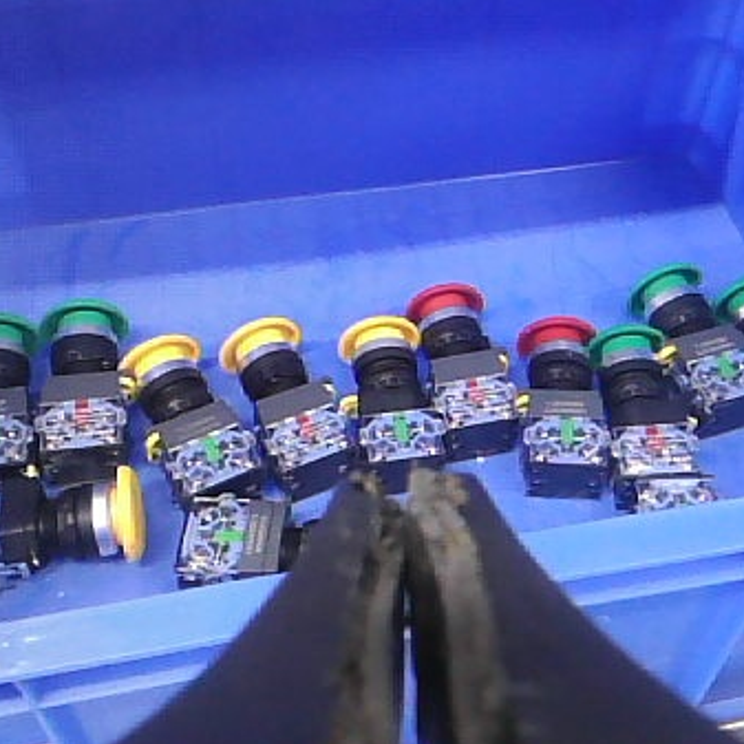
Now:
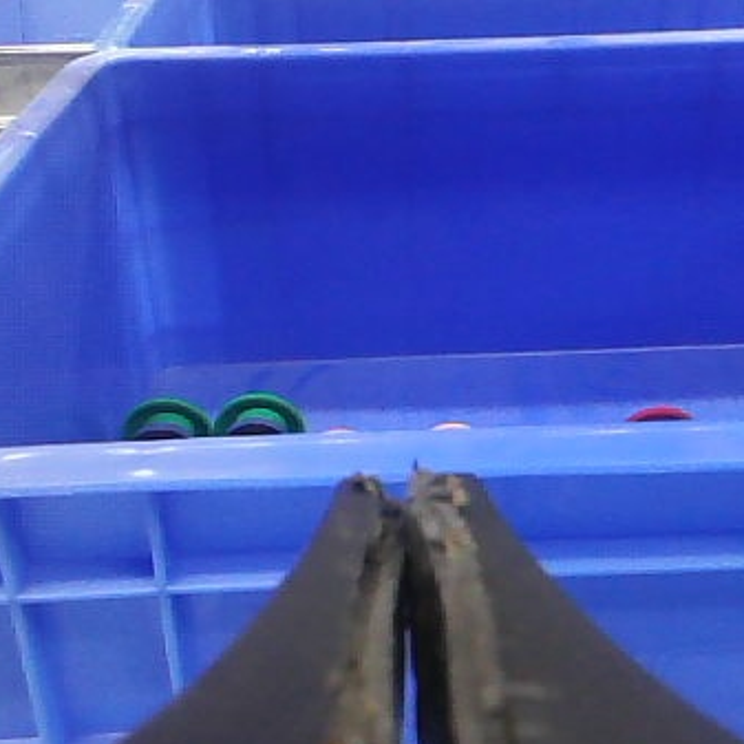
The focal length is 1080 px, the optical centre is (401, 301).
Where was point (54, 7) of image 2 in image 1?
out of view
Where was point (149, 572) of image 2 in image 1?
[21, 698]
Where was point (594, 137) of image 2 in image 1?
[385, 7]
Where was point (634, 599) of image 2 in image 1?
hidden
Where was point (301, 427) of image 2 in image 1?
[126, 324]
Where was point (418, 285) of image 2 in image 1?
[222, 146]
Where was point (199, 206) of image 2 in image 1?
out of view
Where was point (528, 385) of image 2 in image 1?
[333, 233]
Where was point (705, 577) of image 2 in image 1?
hidden
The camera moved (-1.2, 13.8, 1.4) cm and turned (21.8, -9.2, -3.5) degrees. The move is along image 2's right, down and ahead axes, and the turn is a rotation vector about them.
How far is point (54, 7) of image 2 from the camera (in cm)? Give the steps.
Match in image 1: out of view, so can't triangulate
Depth by eye ~ 146.5 cm
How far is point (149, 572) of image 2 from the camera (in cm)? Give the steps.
Match in image 1: (21, 698)
Lens distortion: small
Without the rotation = (21, 698) rotated by (-21.8, 9.2, 3.5) degrees = (99, 1206)
Parallax in y = 1206 - 572 = 634 px
Pixels from centre = 1206 - 301 = 905 px
Depth = (focal length * move down - pixels from centre * move ahead) / parallax = (1080 * 13.8 - 905 * 1.4) / 634 = (14904 - 1267) / 634 = 13637 / 634 = 21.5 cm
